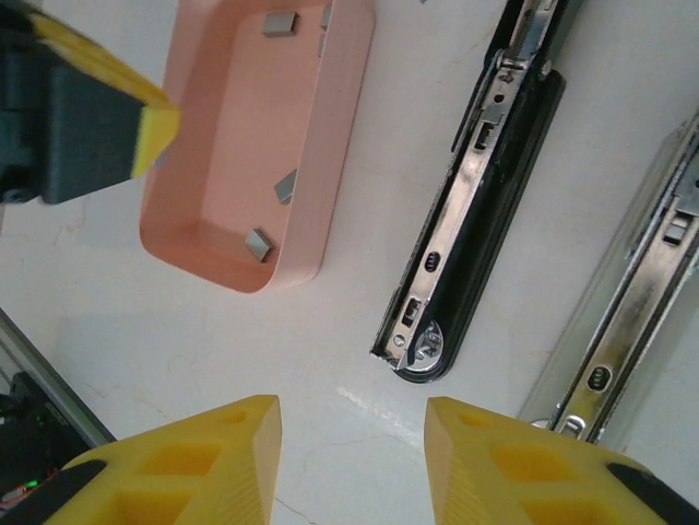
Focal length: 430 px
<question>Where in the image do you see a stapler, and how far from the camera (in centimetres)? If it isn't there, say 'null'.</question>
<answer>x=481, y=209, 18.3 centimeters</answer>
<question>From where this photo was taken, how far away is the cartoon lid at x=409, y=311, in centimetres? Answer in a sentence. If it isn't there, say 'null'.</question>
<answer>null</answer>
